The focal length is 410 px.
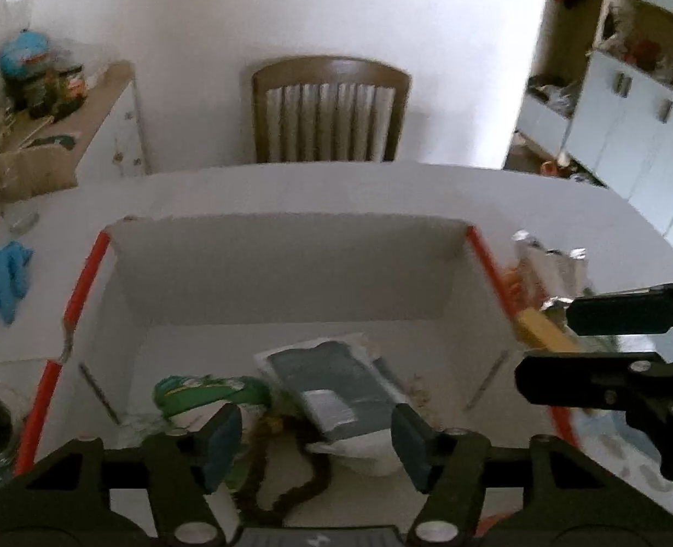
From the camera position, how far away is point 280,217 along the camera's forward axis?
0.283 metres

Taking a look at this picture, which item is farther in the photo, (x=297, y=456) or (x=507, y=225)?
(x=507, y=225)

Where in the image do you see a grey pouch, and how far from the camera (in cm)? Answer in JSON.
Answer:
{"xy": [332, 387], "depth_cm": 23.9}

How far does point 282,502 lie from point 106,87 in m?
0.996

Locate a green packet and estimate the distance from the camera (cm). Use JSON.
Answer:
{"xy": [206, 392], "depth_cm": 23.8}

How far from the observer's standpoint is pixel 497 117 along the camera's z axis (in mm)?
1333

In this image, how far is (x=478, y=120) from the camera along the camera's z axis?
4.359 feet

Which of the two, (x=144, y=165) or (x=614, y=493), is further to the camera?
(x=144, y=165)

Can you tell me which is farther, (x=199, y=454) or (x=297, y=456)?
(x=297, y=456)

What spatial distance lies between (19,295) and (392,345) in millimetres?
380

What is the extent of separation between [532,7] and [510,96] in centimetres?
35.4

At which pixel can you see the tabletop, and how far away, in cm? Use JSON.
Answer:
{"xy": [321, 190], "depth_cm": 51.7}

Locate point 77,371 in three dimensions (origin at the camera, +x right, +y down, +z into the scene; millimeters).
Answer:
(-149, 53, 197)

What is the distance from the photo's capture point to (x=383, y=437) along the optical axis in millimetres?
211

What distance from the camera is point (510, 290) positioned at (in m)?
0.409

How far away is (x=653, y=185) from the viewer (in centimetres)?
177.7

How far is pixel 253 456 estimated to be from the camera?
9.41 inches

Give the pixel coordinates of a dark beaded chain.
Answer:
(288,491)

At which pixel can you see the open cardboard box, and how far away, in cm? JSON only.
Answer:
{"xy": [288, 272], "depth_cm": 31.2}

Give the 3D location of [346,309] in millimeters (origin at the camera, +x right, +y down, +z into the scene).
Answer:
(9, 30, 344)

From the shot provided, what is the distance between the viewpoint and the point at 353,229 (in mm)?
295

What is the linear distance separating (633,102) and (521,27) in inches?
51.83
